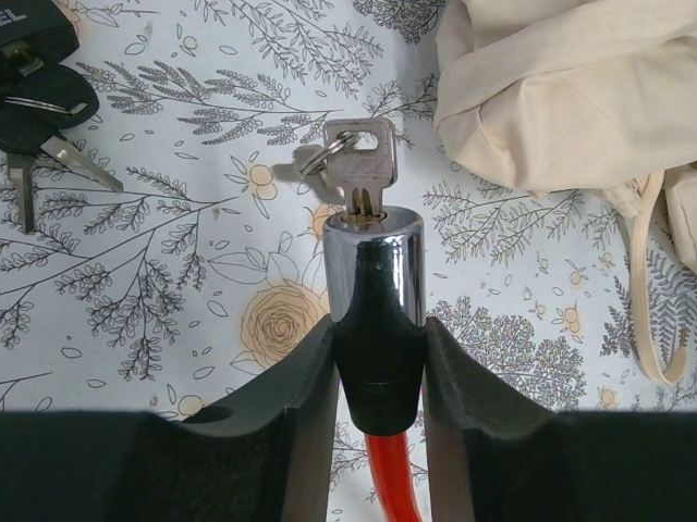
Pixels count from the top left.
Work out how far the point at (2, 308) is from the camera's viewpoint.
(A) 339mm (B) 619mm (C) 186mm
C
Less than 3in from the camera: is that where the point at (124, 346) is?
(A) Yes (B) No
B
